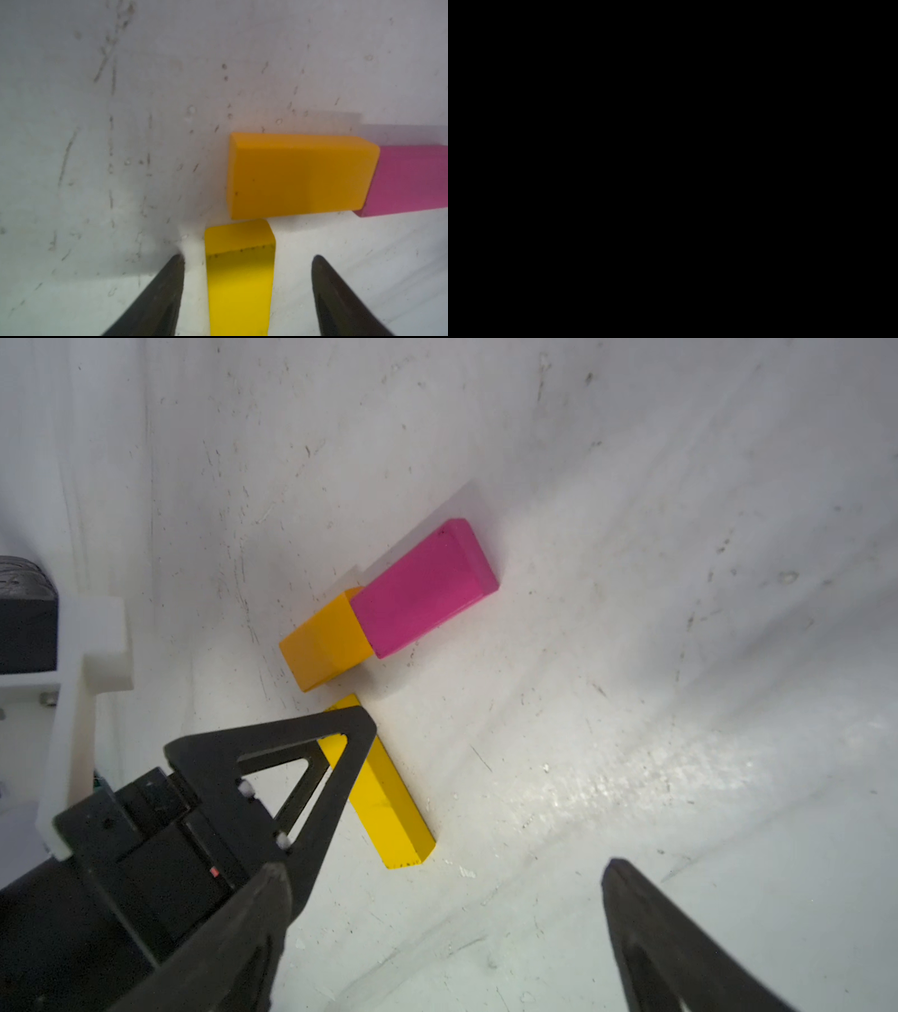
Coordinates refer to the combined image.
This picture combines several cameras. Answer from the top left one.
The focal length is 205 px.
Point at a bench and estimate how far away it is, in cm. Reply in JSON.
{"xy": [89, 128], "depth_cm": 6.9}
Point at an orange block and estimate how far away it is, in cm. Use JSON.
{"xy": [298, 176], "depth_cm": 7.8}
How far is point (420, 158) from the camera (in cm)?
9.2
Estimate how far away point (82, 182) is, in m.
0.074
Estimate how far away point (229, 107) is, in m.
0.078
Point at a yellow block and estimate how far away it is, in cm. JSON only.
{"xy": [239, 287], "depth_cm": 8.9}
